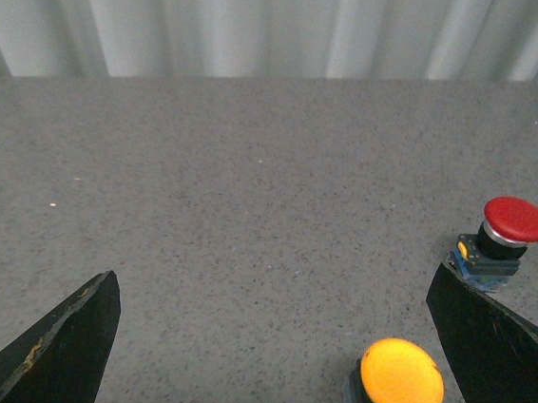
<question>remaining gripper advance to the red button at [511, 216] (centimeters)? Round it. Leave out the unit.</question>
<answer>14</answer>
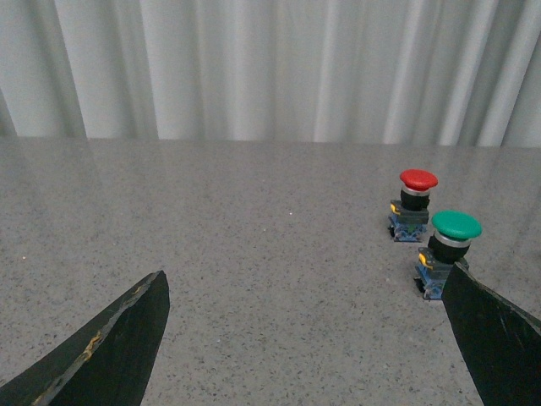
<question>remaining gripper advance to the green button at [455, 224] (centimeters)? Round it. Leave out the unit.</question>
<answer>15</answer>
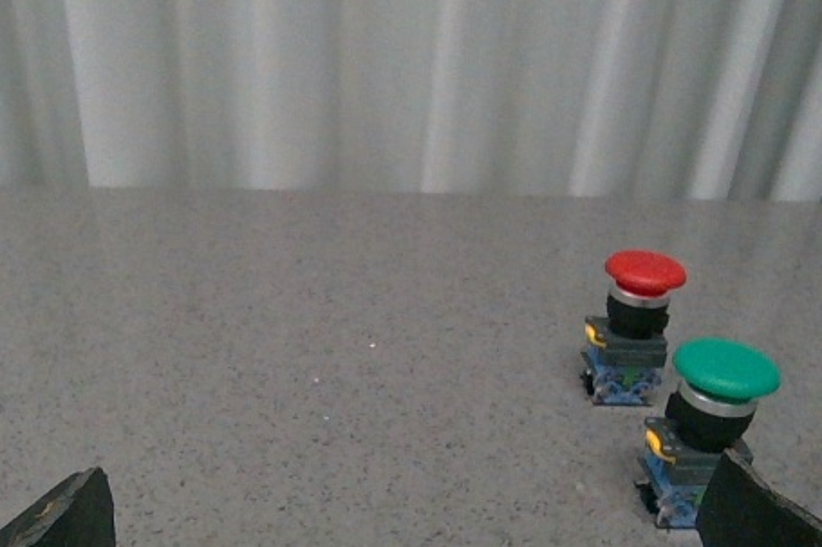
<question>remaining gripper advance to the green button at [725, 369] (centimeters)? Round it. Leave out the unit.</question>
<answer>15</answer>
